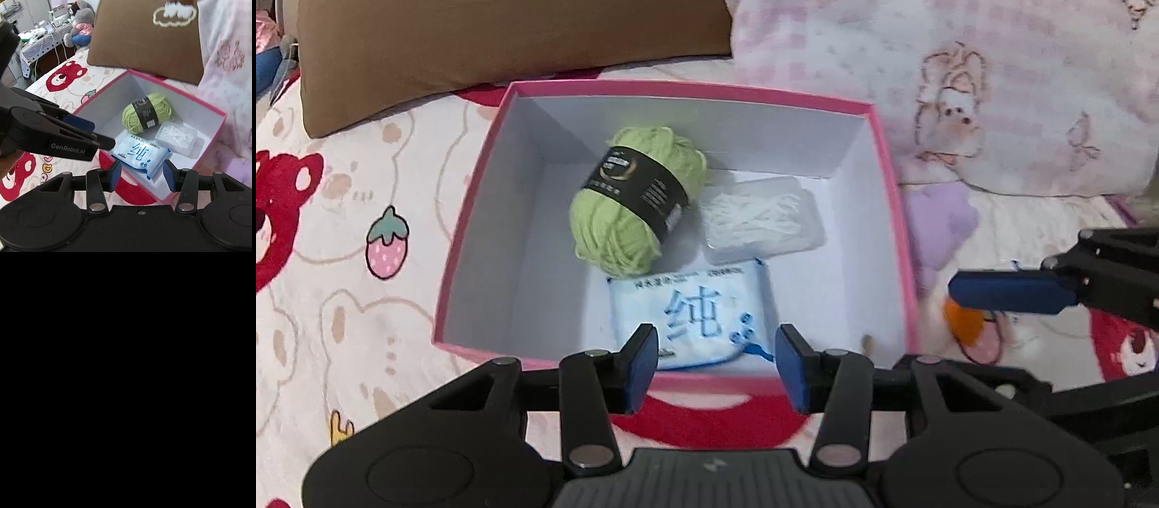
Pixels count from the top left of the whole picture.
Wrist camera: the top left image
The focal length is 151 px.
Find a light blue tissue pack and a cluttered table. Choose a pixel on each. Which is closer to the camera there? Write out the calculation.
Light blue tissue pack: at (142, 153), depth ≈ 34.1 cm
Cluttered table: at (41, 40), depth ≈ 86.8 cm
Compare the depths: 34.1 < 86.8
Closer: light blue tissue pack
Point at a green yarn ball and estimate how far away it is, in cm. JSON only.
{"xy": [145, 112], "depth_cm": 35.0}
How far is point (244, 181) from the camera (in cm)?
24.7
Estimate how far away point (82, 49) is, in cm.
97.2
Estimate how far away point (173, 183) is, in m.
0.10
